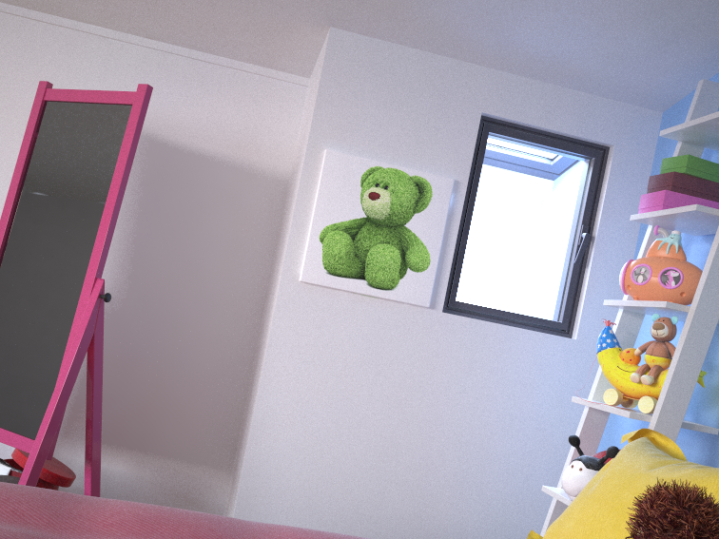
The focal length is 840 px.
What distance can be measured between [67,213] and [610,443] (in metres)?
1.94

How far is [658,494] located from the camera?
3.83 feet

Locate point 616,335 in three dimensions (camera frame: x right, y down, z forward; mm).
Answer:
(784, 202, 2596)

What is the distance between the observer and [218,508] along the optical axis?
10.0 feet

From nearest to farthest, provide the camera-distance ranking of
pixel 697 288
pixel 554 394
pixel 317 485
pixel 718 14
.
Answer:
pixel 697 288 < pixel 718 14 < pixel 317 485 < pixel 554 394

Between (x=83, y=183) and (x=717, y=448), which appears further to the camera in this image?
(x=83, y=183)

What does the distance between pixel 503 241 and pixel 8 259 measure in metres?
1.66

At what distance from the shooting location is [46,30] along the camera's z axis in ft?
9.77

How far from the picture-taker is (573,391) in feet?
9.69

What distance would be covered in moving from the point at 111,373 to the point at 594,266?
1.76 metres

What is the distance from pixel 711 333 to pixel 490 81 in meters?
1.15

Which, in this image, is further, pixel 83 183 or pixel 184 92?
pixel 184 92

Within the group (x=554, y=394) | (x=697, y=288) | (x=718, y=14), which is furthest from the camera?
(x=554, y=394)

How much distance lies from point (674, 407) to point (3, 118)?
237cm

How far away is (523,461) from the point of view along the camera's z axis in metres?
2.91

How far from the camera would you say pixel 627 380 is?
238 cm

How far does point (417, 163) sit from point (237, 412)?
1.11 meters

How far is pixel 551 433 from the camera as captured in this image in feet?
9.63

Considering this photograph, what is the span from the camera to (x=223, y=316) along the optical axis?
10.1ft

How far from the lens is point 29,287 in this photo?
2565mm

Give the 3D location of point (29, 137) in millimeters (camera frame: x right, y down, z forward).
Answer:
(-1070, -427, 2719)

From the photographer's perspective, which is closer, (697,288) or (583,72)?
(697,288)

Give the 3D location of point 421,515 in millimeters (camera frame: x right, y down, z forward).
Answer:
(213, 839, 2834)
